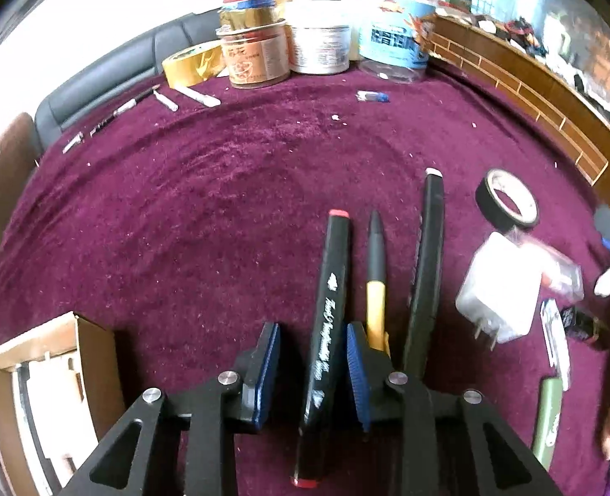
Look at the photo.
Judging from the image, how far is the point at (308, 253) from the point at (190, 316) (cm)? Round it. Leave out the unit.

8

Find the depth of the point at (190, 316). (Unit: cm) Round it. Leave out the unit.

13

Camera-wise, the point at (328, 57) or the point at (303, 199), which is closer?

point at (303, 199)

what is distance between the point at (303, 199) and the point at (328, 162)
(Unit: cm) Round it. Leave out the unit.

4

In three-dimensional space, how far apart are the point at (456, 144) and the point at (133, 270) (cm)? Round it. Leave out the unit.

29

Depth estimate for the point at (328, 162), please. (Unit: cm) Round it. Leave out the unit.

19

